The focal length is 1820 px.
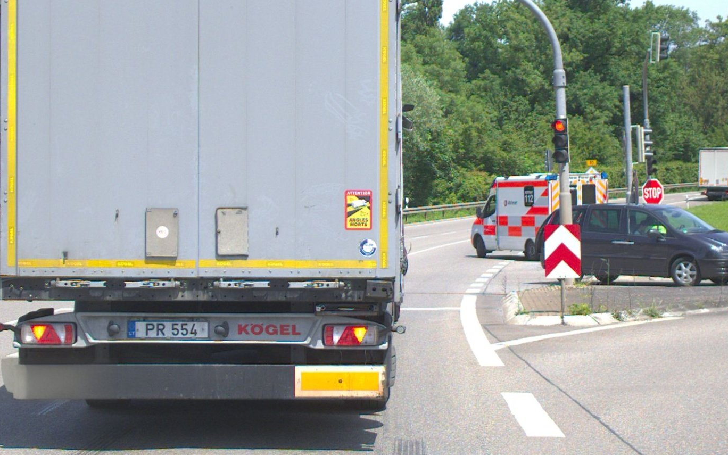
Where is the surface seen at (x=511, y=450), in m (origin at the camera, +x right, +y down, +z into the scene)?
(0.96, 1.44, 11.86)

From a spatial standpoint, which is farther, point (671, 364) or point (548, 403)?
point (671, 364)

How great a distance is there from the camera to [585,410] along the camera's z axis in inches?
563

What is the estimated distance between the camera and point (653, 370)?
1816 cm

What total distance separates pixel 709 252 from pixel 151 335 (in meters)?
27.2

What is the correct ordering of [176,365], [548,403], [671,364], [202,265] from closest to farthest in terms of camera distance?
[202,265], [176,365], [548,403], [671,364]

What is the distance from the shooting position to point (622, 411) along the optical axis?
14.4 m

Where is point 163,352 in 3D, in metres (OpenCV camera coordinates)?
(-1.38, 0.85, 12.45)

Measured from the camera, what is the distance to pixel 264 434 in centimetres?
1211

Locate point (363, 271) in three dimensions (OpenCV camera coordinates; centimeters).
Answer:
(0, 27, 1138)

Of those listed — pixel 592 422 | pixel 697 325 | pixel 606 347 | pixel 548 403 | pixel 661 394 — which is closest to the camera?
pixel 592 422

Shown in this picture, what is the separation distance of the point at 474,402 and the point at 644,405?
4.60ft

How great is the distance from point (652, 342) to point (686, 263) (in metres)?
16.2

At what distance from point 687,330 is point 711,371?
5821 millimetres

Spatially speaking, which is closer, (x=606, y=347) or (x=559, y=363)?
(x=559, y=363)

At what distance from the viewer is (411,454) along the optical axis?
11663 millimetres

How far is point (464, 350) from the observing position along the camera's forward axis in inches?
808

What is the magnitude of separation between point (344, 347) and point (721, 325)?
38.6 feet

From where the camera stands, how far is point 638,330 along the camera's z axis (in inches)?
940

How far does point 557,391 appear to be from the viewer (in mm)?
15902

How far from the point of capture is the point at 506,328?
24521mm

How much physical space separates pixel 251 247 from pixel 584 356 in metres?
8.69

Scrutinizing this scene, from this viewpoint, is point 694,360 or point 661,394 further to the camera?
point 694,360
